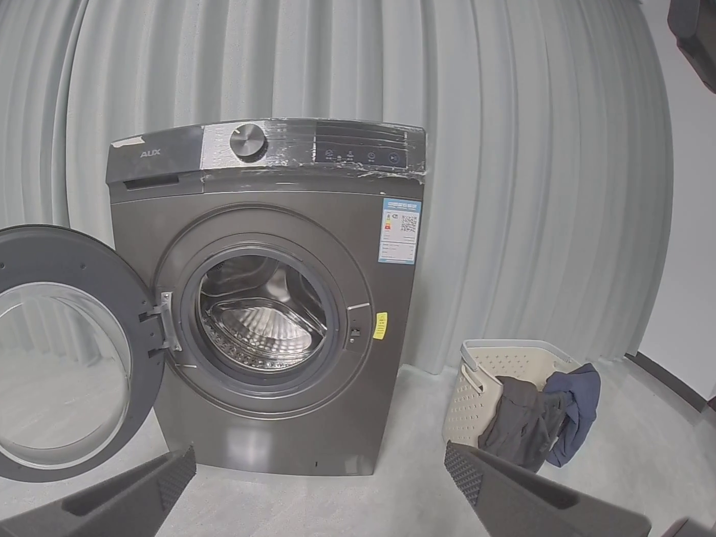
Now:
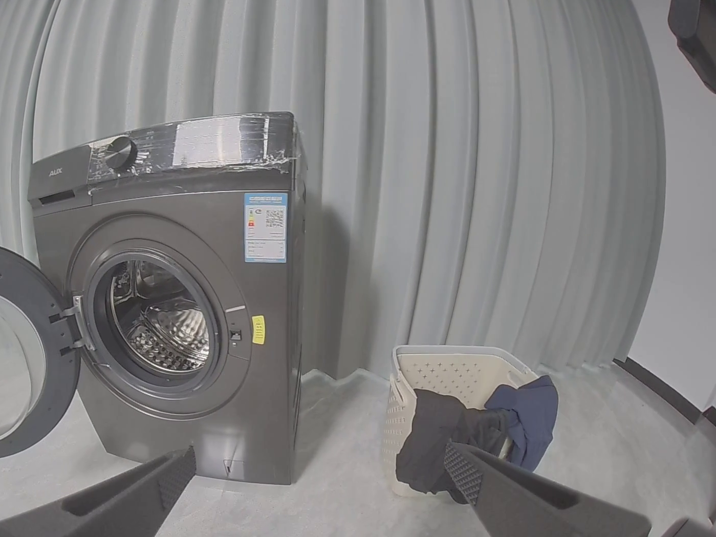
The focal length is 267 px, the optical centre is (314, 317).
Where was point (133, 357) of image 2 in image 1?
[221, 356]
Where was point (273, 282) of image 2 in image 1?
[401, 281]
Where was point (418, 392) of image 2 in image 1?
[501, 378]
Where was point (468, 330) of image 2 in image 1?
[505, 327]
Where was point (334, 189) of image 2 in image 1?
hidden
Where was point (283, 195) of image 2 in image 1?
[417, 203]
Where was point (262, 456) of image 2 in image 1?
[356, 449]
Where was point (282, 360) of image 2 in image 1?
[396, 353]
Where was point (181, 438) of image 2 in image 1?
[272, 437]
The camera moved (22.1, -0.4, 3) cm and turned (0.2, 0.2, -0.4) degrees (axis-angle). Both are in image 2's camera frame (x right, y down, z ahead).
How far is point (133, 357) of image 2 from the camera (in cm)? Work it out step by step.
In image 1: (221, 356)
Lens distortion: too large to triangulate
Depth ~ 57.9 cm
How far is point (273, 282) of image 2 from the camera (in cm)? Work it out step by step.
In image 1: (401, 281)
Lens distortion: small
Corrected for the turn = (401, 281) rotated by (-0.2, -0.2, 0.4) degrees = (400, 283)
Parallax in x = 400 - 273 = 127 px
Pixels from centre = 400 - 314 = 86 px
Depth = (focal length * move right - pixels from centre * move ahead) / parallax = (267 * 22.1 - 86 * 3) / 127 = (5900.7 - 258) / 127 = 5642.7 / 127 = 44.4 cm
